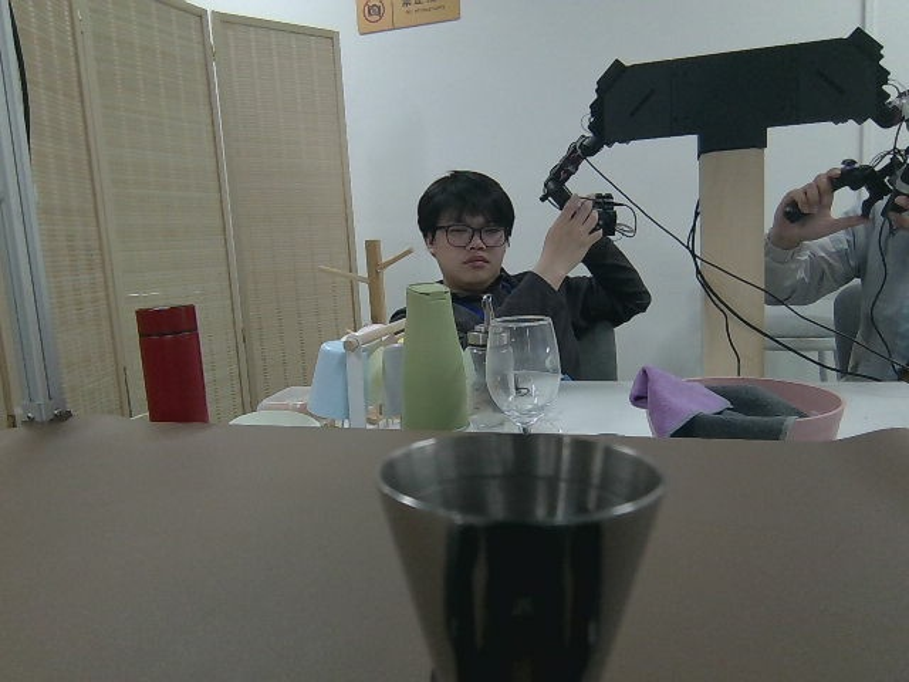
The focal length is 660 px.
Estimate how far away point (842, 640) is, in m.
0.274
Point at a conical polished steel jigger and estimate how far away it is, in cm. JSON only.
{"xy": [519, 532], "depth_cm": 17.4}
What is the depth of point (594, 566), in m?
0.184
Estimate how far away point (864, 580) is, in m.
0.318
